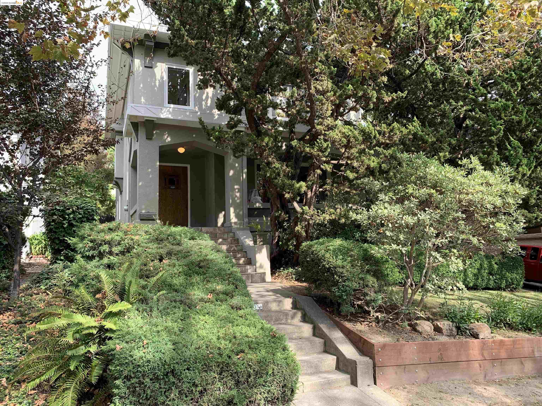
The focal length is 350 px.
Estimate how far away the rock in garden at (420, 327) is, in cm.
559.4
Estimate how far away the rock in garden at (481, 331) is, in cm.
563.7
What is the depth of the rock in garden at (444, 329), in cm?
566.4
